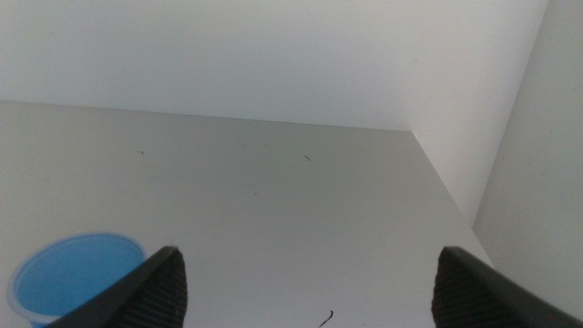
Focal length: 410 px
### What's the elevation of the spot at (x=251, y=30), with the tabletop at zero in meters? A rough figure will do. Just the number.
0.13

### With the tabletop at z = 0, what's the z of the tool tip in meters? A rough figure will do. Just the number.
0.16

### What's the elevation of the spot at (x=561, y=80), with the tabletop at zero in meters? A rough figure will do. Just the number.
0.11

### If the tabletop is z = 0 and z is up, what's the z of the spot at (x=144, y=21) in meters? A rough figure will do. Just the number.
0.14

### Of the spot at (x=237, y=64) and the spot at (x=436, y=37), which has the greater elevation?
spot at (x=436, y=37)

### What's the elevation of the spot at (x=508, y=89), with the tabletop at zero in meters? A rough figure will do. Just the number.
0.08

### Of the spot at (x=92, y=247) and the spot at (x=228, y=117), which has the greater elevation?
spot at (x=92, y=247)

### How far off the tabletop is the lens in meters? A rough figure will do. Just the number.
0.24

